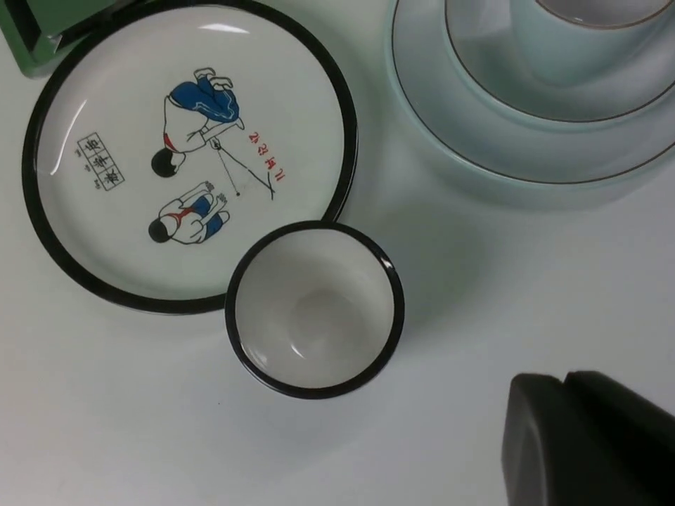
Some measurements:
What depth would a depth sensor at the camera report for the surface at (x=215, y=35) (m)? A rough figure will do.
Approximately 0.38 meters

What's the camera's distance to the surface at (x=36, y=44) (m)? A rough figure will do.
Approximately 0.40 meters

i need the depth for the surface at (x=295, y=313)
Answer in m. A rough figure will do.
Approximately 0.33 meters

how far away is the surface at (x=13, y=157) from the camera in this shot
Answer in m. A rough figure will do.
Approximately 0.38 meters

